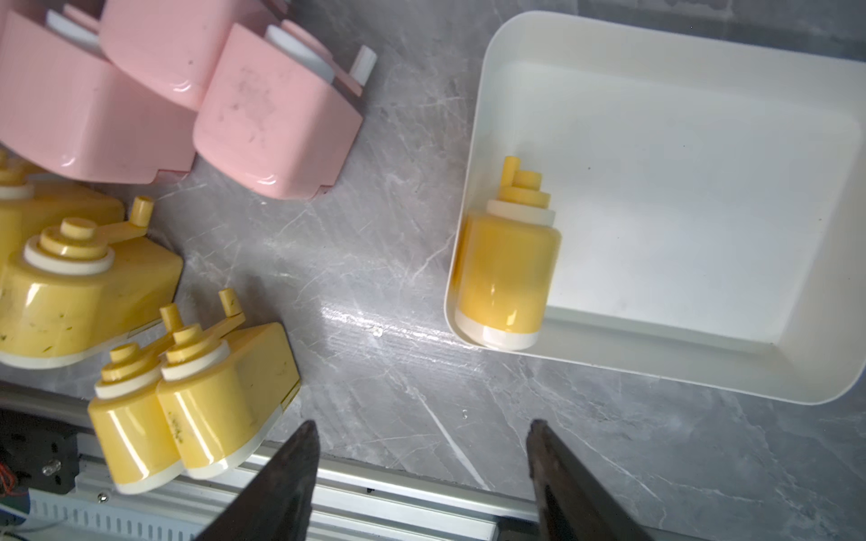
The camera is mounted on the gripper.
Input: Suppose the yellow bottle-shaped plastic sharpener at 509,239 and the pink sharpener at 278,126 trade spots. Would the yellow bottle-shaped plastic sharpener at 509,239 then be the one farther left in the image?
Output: yes
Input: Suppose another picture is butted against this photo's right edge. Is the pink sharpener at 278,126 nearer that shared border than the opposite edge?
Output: no
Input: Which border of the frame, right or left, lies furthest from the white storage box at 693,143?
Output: left
